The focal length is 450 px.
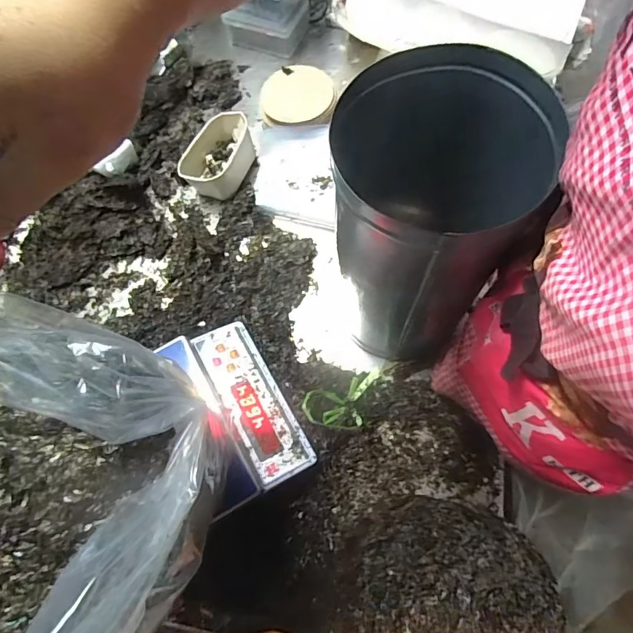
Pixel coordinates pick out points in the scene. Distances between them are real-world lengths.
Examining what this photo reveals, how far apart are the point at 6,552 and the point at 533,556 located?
1.348 ft

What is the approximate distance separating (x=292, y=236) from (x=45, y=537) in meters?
0.70

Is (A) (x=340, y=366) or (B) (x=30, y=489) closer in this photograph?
(B) (x=30, y=489)

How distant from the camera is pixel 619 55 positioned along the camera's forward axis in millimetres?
245

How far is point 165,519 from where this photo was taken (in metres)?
0.23

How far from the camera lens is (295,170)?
3.051ft

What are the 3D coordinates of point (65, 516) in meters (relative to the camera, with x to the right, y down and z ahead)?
(-0.142, 0.113, 0.253)

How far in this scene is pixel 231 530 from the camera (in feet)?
2.25

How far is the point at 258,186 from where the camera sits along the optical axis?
3.000 ft

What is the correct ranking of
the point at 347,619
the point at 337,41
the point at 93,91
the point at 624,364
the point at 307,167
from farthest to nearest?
1. the point at 337,41
2. the point at 307,167
3. the point at 347,619
4. the point at 624,364
5. the point at 93,91

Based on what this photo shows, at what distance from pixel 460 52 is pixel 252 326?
51.8 centimetres

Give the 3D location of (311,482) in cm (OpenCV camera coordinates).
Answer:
(-0.9, 26.7, 71.9)

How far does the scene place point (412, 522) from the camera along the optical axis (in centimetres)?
41.4

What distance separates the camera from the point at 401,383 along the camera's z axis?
77.2 cm

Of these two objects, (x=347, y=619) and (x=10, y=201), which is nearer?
(x=10, y=201)

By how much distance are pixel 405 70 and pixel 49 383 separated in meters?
0.45

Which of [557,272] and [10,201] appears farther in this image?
[557,272]

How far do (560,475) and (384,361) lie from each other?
0.34m

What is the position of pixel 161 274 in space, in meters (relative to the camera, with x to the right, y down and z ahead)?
(-0.303, -0.082, 0.871)

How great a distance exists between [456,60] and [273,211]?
485 mm

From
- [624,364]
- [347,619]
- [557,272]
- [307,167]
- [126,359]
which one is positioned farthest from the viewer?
[307,167]

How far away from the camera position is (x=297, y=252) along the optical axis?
0.86 metres

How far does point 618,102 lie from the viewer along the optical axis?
9.53 inches
